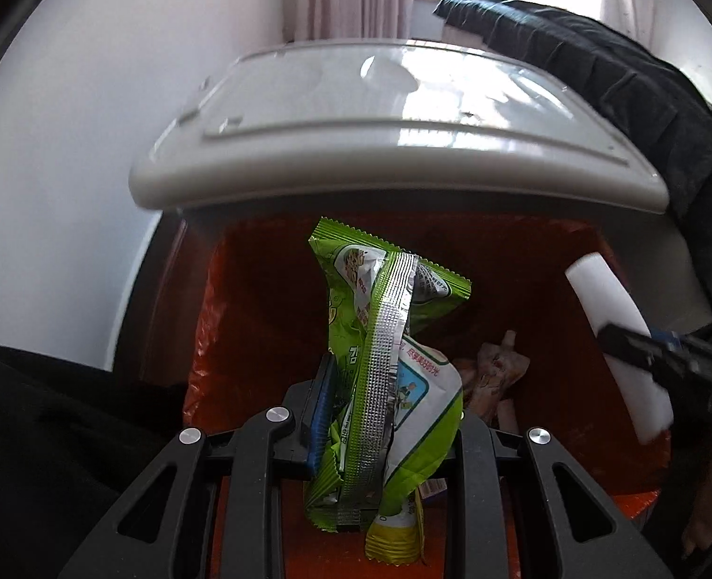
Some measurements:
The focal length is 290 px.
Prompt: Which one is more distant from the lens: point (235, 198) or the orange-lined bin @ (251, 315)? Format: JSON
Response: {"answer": "orange-lined bin @ (251, 315)"}

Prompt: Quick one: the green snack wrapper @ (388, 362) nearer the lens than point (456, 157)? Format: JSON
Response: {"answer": true}

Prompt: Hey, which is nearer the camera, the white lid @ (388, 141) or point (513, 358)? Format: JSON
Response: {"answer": "white lid @ (388, 141)"}

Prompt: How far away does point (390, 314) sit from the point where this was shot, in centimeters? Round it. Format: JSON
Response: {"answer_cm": 9}

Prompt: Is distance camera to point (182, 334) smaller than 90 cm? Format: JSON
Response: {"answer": true}

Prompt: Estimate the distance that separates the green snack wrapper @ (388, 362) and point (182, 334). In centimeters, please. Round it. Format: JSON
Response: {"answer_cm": 55}

